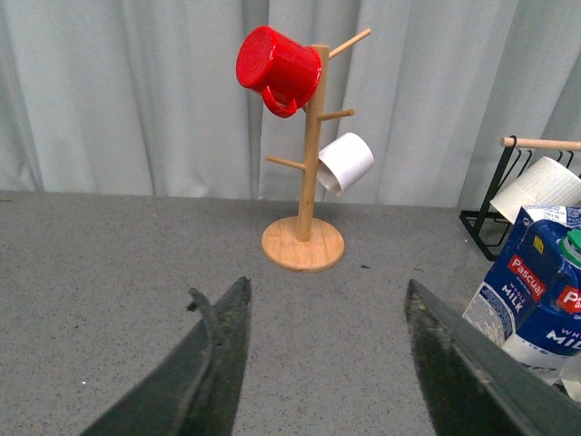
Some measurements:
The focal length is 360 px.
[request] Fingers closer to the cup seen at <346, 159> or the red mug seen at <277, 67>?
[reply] the red mug
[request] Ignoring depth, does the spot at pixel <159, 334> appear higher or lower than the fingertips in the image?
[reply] lower
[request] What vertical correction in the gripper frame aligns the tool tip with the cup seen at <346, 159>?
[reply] down 104 mm
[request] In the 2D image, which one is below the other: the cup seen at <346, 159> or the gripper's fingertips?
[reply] the gripper's fingertips
